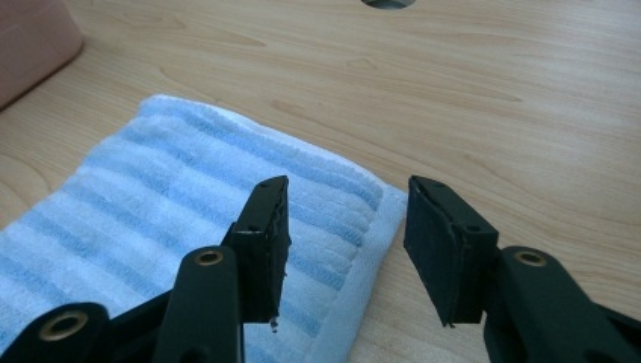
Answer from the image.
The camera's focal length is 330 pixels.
Prompt: Which is the closer of the two, the point at (611, 38) or the point at (142, 238)?
Response: point at (142, 238)

Prompt: How far is it from the point at (393, 300) over to the bin at (30, 37), in centimetres?
Response: 26.3

Prompt: From where this photo was taken, how far away is the bin at (30, 37), in centimetres?
Response: 20.5

Prompt: How far into the scene is the point at (124, 82), counting from the camera, in centimetres?
Response: 22.0

Prompt: Can you see whether the point at (263, 288) or the point at (393, 300) is farther from the camera?
Response: point at (393, 300)

